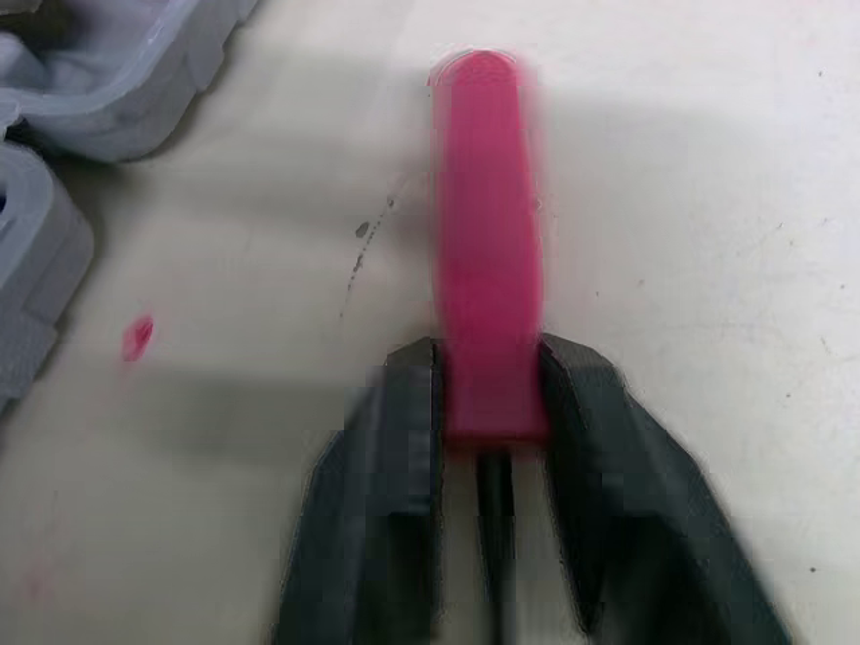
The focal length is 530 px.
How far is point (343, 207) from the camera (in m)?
0.12
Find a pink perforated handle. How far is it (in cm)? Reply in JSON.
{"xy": [488, 272], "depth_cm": 10.0}
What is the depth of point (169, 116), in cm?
11.6
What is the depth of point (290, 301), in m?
0.11
